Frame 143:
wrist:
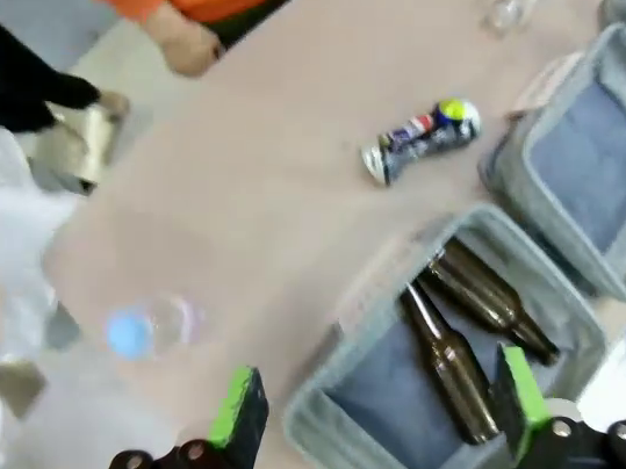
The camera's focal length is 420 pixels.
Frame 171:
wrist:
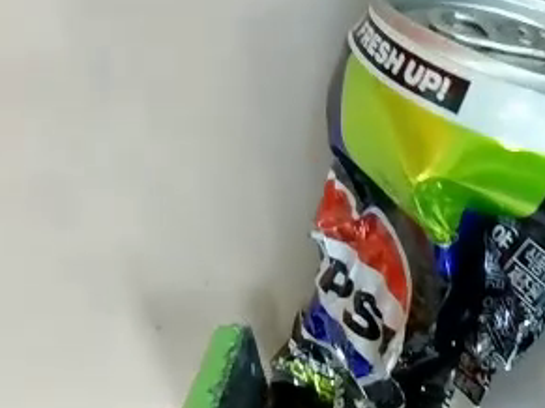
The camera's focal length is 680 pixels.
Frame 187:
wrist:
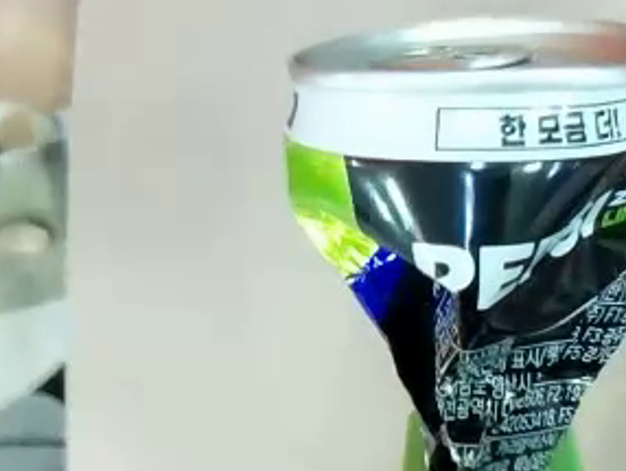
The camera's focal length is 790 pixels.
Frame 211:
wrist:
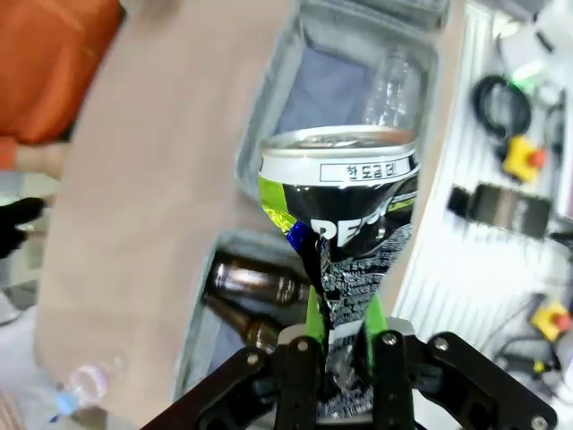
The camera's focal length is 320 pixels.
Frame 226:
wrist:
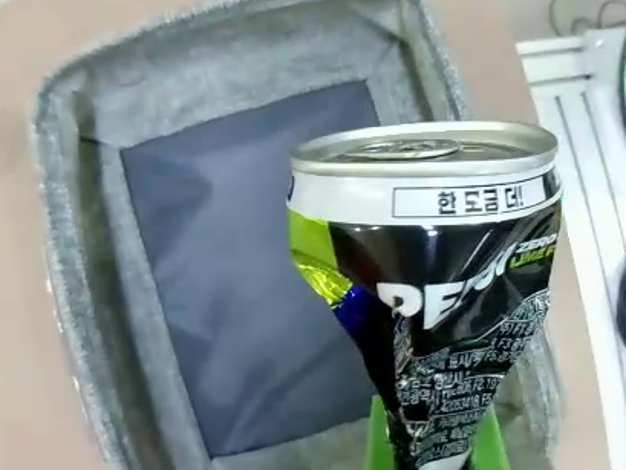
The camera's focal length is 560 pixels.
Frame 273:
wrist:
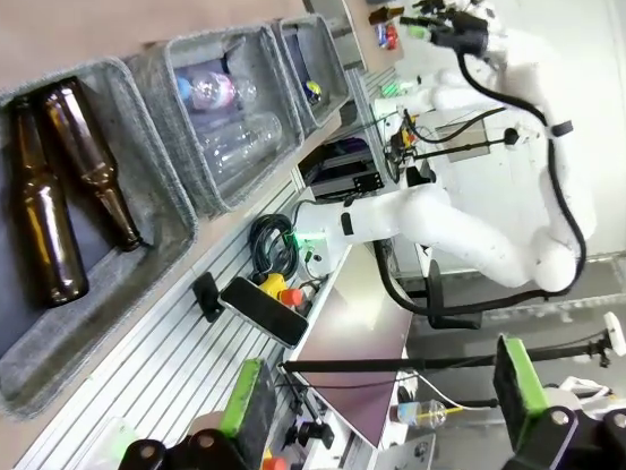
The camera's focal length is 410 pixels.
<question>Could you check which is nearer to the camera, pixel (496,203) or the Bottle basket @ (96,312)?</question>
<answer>For pixel (496,203) versus the Bottle basket @ (96,312), closer to the camera is the Bottle basket @ (96,312).</answer>
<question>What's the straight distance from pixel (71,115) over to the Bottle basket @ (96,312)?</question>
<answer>The actual distance between pixel (71,115) and the Bottle basket @ (96,312) is close to 0.197m.</answer>
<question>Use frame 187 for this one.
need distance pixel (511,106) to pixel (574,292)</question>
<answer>The Euclidean distance from pixel (511,106) to pixel (574,292) measures 0.025m.</answer>
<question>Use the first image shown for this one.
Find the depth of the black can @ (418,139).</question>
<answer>The camera sees the black can @ (418,139) at a depth of 0.423m.</answer>
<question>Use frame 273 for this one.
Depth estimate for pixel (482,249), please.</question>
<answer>Pixel (482,249) is at a depth of 0.822m.</answer>
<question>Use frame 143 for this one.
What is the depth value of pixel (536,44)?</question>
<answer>The z-distance from the camera to pixel (536,44) is 0.476m.</answer>
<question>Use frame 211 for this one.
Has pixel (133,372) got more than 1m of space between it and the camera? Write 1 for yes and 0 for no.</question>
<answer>0</answer>
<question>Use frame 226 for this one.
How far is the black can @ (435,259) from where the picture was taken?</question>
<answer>Along the camera's viewing axis, the black can @ (435,259) is 0.083m out.</answer>
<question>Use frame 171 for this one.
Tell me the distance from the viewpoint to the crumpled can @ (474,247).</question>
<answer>The camera sees the crumpled can @ (474,247) at a depth of 0.101m.</answer>
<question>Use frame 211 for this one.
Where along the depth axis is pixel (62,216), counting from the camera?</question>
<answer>Seen from the camera, pixel (62,216) lies at a depth of 0.473m.</answer>
